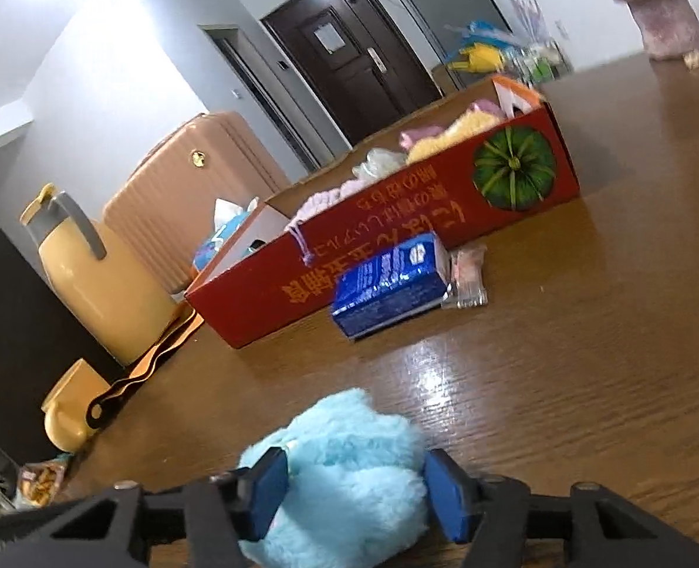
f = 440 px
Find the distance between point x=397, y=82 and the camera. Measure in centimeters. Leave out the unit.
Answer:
443.0
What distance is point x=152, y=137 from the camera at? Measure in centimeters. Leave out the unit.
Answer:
281.7
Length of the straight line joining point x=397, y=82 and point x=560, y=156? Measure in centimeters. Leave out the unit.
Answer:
471.2
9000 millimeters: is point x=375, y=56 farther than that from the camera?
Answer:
Nope
